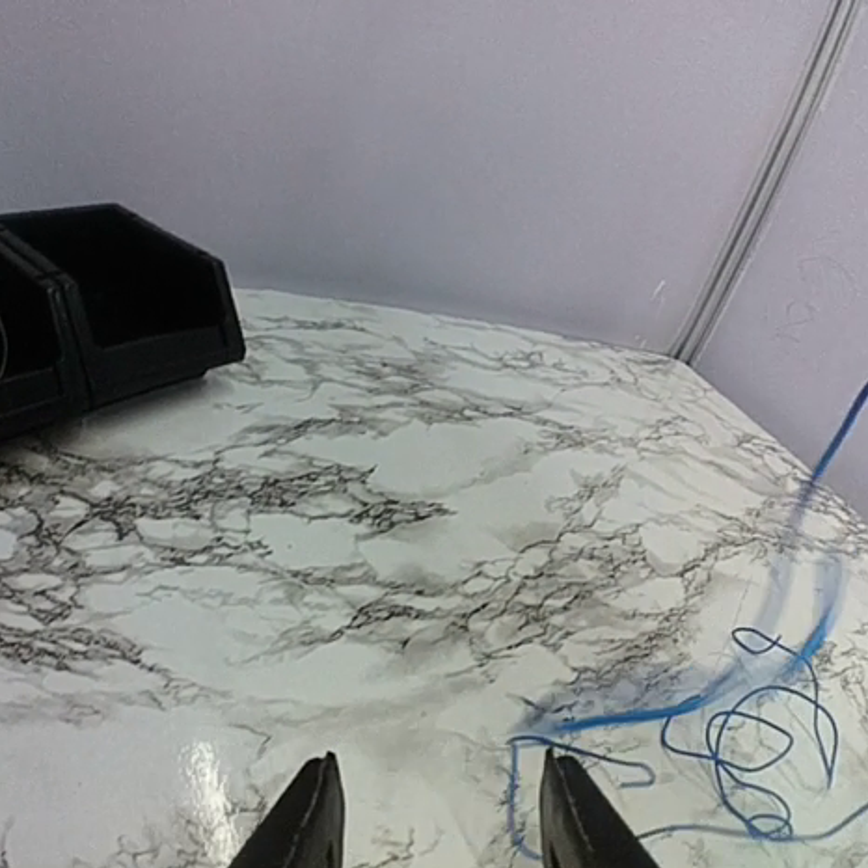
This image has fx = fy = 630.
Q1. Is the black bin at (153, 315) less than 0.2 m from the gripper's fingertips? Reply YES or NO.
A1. NO

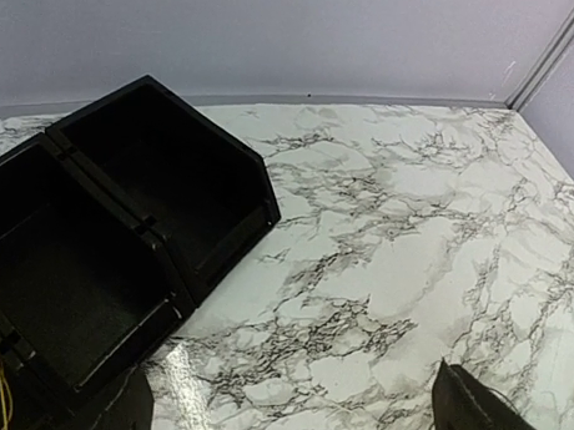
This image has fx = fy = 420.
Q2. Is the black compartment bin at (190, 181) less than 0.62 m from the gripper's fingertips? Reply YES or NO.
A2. YES

